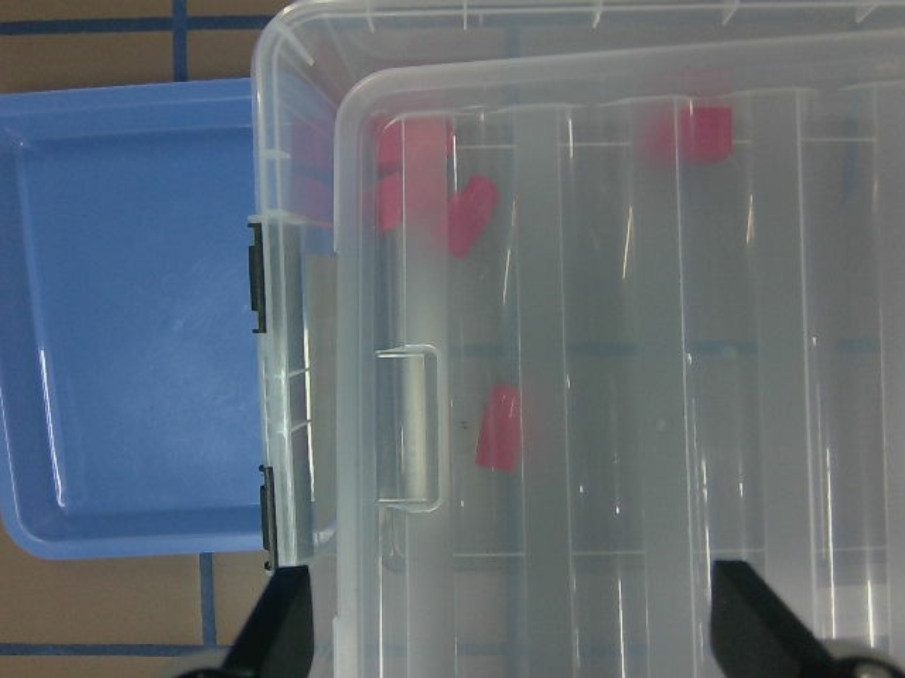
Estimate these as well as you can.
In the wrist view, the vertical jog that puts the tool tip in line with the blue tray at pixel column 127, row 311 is 0.043m up.
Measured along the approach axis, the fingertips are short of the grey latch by 0.165m.
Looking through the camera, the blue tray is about 0.484m away.
